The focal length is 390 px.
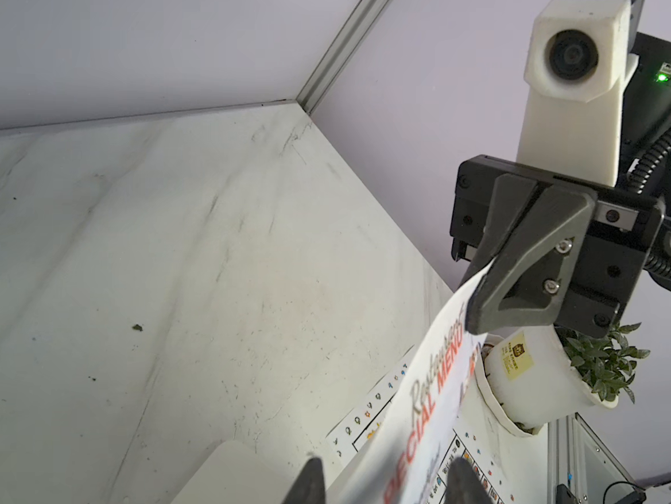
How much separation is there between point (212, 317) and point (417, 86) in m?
0.505

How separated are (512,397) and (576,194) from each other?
490 millimetres

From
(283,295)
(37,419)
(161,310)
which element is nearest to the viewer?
(37,419)

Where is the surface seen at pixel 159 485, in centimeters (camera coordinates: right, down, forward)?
(-12.1, 15.5, 29.3)

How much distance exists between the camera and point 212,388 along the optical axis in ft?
1.153

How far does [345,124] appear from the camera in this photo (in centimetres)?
76.1

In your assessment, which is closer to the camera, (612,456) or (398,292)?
(398,292)

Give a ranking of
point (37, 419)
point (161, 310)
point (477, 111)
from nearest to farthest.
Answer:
point (37, 419) < point (161, 310) < point (477, 111)

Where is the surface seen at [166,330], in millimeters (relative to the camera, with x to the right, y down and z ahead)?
(-141, 64, 357)

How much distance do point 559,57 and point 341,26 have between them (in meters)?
0.600

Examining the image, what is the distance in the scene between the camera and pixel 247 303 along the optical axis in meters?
0.422

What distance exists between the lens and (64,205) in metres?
0.369

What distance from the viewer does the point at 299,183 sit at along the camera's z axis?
59.1cm

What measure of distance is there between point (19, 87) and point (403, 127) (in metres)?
0.520

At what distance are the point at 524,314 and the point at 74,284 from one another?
0.335 metres

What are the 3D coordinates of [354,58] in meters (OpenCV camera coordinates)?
(0.040, -0.327, 0.708)

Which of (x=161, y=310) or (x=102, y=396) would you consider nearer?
(x=102, y=396)

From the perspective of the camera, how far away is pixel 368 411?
0.432 meters

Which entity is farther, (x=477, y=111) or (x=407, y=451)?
(x=477, y=111)

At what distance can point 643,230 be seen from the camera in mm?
168

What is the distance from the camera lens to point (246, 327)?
1.327 feet

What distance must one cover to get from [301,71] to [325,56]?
54 mm

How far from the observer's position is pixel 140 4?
389mm
